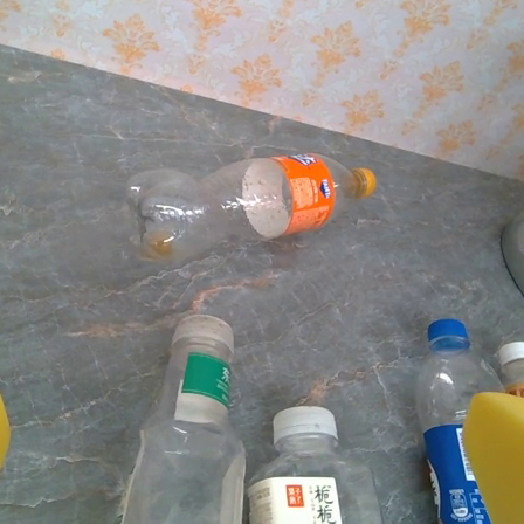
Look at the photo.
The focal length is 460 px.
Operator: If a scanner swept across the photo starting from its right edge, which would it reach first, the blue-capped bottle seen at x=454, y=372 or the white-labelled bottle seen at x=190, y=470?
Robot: the blue-capped bottle
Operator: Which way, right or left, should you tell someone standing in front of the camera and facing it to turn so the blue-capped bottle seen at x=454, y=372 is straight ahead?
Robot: left
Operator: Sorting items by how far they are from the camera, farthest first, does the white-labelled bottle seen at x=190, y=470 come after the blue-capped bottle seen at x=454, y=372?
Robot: yes
